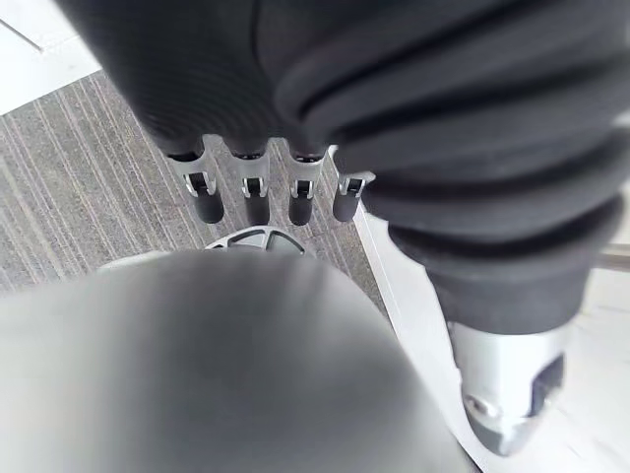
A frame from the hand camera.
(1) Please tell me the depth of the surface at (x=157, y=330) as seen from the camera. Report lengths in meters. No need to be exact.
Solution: 0.07 meters.
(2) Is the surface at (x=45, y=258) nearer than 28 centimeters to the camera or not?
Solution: No.
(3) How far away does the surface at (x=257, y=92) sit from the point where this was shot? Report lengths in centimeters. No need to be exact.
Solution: 7 centimeters.
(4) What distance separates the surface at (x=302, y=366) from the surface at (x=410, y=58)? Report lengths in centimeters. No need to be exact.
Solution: 7 centimeters.
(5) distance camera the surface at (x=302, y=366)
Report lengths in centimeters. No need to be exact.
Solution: 7 centimeters.
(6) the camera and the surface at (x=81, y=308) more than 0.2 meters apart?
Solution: No.
